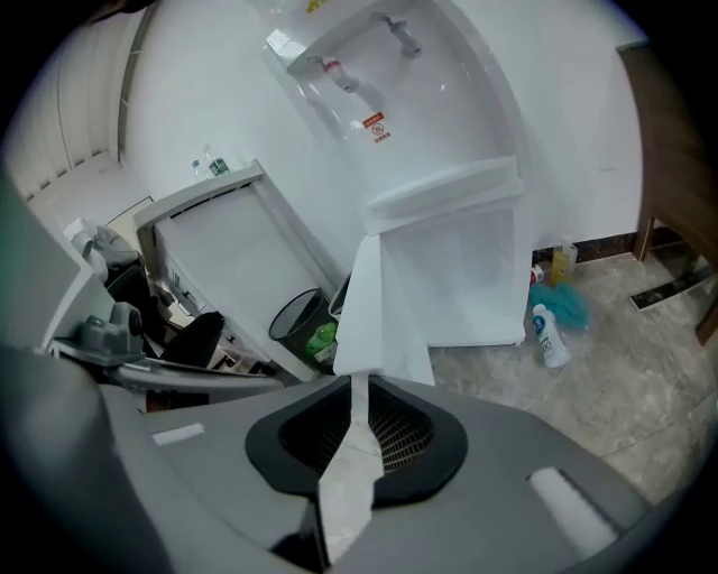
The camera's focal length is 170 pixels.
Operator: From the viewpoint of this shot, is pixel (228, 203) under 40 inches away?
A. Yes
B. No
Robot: A
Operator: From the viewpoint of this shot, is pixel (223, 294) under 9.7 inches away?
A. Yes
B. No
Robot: B
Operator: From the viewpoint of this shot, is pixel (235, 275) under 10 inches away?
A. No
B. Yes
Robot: A
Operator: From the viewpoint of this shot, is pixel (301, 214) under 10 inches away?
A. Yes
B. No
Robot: B
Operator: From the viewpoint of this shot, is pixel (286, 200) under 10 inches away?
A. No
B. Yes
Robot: A
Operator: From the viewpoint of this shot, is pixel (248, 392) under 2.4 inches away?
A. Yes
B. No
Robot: B
